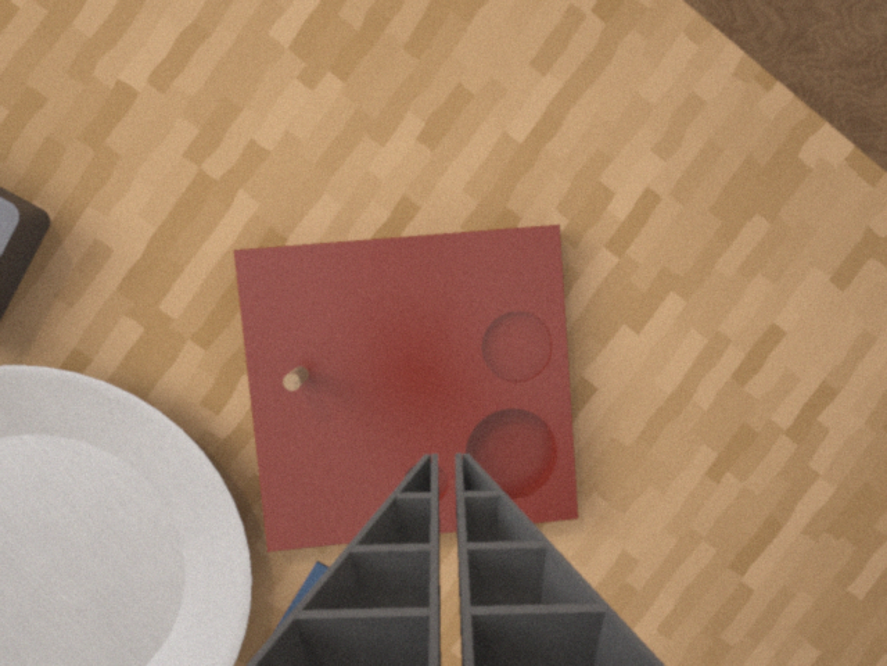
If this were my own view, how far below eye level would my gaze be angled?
Roughly 84°

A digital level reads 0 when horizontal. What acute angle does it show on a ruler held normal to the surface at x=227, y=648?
Roughly 70°

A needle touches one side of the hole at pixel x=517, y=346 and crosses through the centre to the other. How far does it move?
Roughly 3.9 cm

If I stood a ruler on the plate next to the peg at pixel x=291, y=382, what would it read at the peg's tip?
Roughly 2.5 cm

